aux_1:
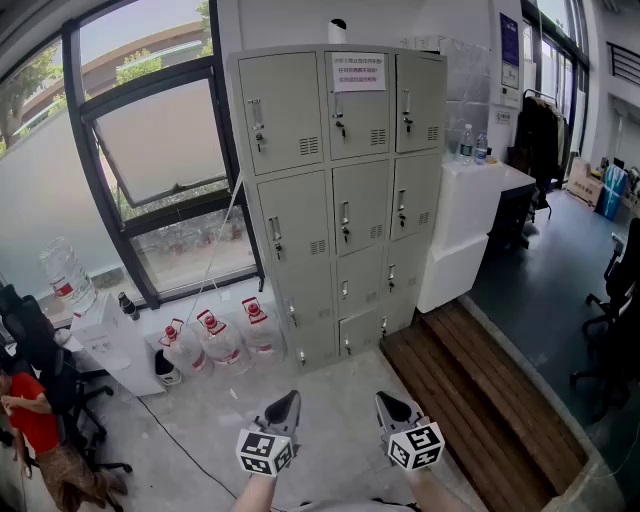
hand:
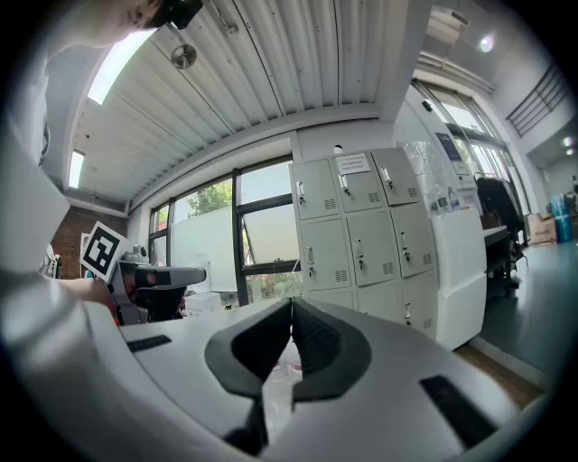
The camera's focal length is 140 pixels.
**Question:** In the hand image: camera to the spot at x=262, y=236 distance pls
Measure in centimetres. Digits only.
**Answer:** 180

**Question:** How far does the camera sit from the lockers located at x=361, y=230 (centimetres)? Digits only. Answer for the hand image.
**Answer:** 77

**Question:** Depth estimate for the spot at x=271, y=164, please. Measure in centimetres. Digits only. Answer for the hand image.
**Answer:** 187

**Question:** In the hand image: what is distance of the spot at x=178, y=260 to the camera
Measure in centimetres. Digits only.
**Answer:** 207

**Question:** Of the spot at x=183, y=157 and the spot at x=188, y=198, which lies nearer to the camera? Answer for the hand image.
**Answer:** spot at x=183, y=157

